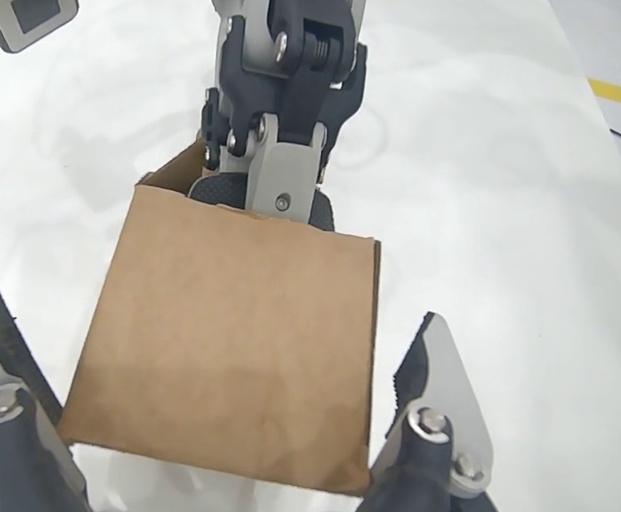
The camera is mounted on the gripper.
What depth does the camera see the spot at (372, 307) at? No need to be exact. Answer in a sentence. The camera sees the spot at (372, 307) at a depth of 13 centimetres.
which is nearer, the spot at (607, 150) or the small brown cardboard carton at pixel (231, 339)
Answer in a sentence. Of the spot at (607, 150) and the small brown cardboard carton at pixel (231, 339), the shallower in depth is the small brown cardboard carton at pixel (231, 339).
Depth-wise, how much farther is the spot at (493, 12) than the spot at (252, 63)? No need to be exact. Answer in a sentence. The front-to-back separation from the spot at (252, 63) back to the spot at (493, 12) is 32 centimetres.
